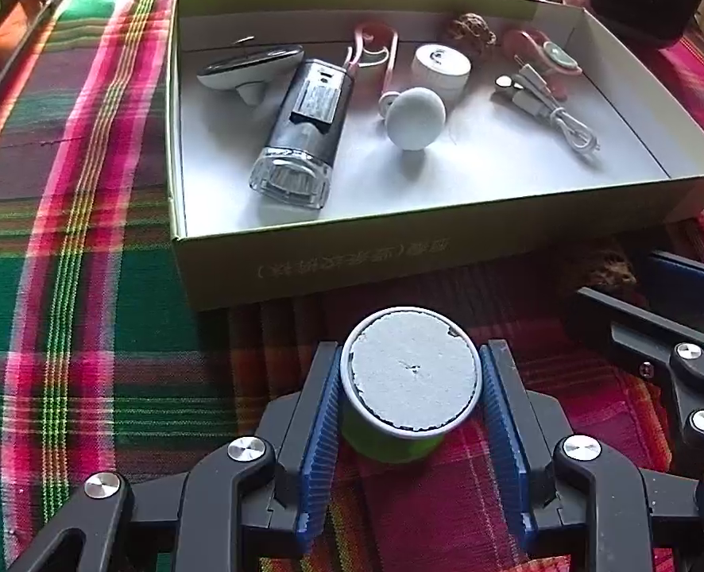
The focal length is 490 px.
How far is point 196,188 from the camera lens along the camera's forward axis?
168mm

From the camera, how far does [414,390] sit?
0.11m

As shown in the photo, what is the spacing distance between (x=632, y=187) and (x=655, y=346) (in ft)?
0.22

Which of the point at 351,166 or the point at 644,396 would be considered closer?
the point at 644,396

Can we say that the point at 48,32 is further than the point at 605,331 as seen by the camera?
Yes

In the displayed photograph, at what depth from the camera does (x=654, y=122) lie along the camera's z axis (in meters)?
0.22

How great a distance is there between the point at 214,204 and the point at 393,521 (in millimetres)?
117

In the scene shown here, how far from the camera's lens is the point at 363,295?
0.16 metres

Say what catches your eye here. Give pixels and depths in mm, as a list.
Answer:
- black flashlight [303, 127]: 160 mm
- small green jar [411, 381]: 109 mm
- white ball [415, 120]: 180 mm
- green cardboard box [333, 260]: 140 mm

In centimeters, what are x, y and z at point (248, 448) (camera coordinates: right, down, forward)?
(-1.9, 3.0, 8.4)

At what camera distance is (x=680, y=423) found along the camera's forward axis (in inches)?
3.58

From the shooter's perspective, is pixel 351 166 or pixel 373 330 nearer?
pixel 373 330

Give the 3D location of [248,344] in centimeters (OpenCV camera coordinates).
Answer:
(-3.1, 1.8, 14.5)

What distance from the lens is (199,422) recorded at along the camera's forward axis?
131 mm

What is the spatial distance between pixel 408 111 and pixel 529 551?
15.7 cm

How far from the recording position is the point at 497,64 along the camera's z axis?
246mm

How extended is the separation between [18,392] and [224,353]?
0.228ft

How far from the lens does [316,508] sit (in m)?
0.08
